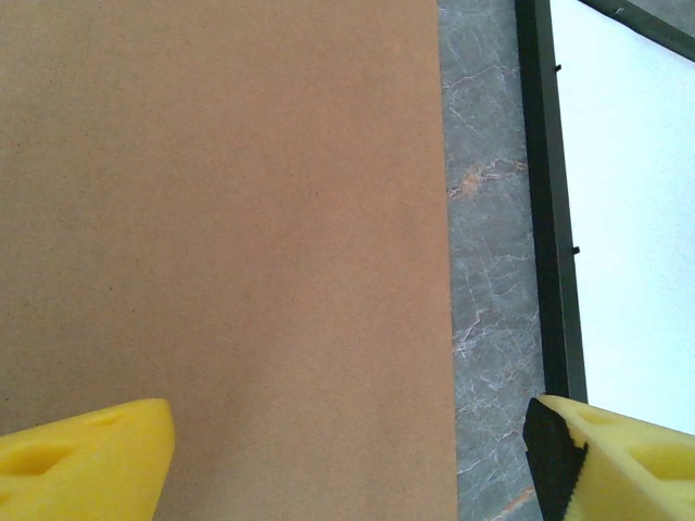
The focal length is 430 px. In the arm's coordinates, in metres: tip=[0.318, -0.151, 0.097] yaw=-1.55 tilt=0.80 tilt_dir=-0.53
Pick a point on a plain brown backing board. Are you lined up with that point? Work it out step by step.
Plain brown backing board: pixel (225, 249)
Going straight down, the gripper lands at: (247, 390)
Offset right in the image: about -0.011 m
Offset up in the image: about 0.055 m
Image right, in the arm's axes = (cos(yaw), sin(yaw)) = (cos(-1.55), sin(-1.55)) = (0.021, -1.000)
Image up, in the arm's axes = (-sin(yaw), cos(yaw)) = (1.000, 0.021)
Move = offset right * image right + offset up * image up = -0.011 * (0.021, -1.000) + 0.055 * (1.000, 0.021) = (0.055, 0.012) m
Goal = tip + move = (0.318, -0.151) + (0.055, 0.012) = (0.373, -0.139) m
Distance to move = sqrt(0.055^2 + 0.012^2) = 0.056 m
Lined up (within 0.02 m)? 0.056 >= 0.02, so no
